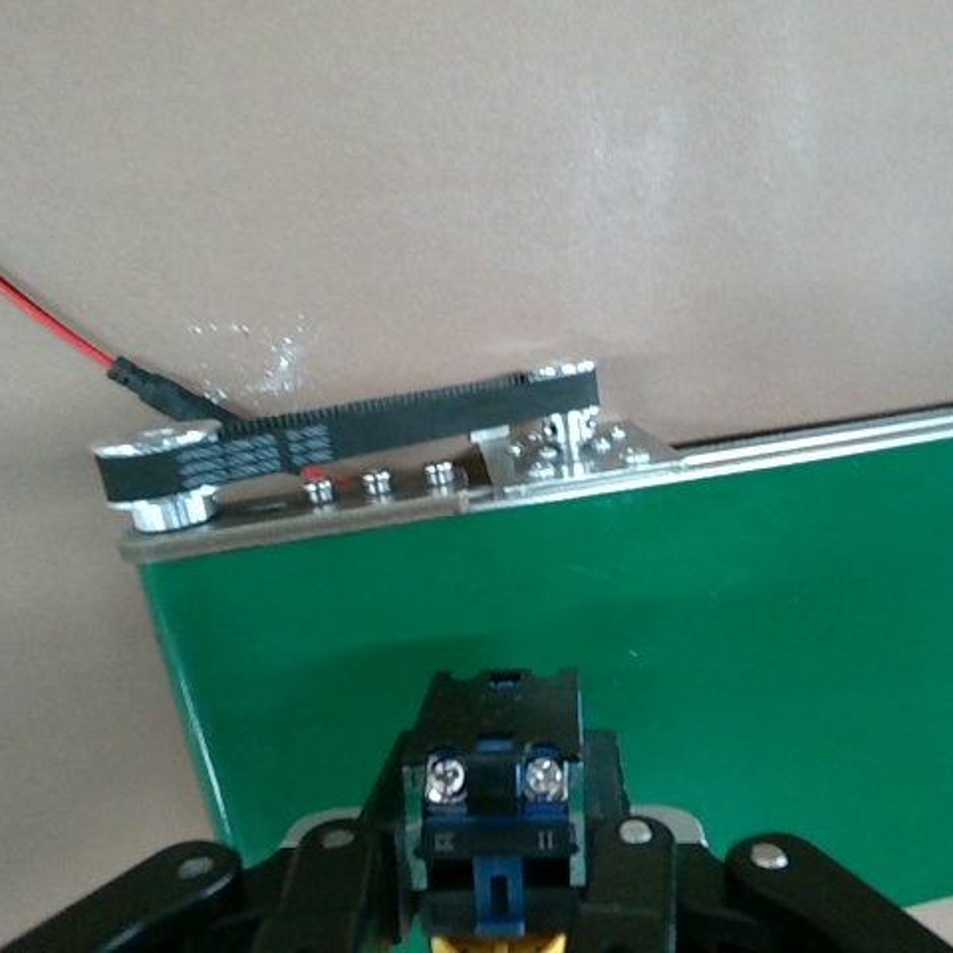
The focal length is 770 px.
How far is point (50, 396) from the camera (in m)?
0.224
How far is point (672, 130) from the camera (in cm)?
23.5
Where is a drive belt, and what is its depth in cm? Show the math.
Position in the image: (292, 441)
Opposite edges: (101, 474), (597, 393)
Span in the image = sqrt((597 - 101)^2 + (474 - 393)^2) = 503 px
Real span: about 12.3 cm
Depth = focal length * real span / span in the image = 770 * 12.3 / 503 = 18.8 cm
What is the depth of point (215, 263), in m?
0.222
